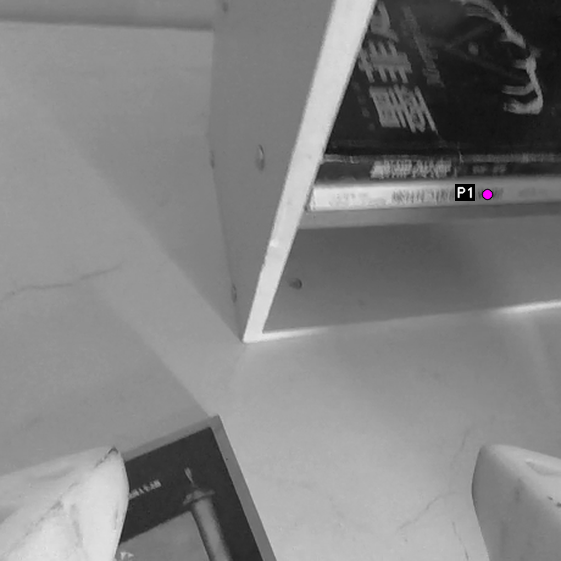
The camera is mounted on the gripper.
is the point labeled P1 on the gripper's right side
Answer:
yes
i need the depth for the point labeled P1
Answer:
8.9 in
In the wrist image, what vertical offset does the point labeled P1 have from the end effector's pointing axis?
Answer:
up: 0.6 in
